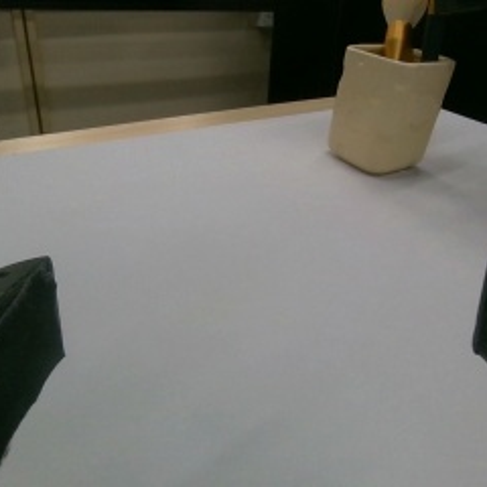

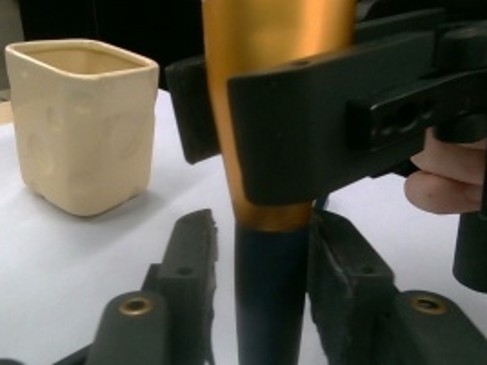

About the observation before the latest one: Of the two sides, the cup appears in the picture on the right.
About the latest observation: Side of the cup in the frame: left.
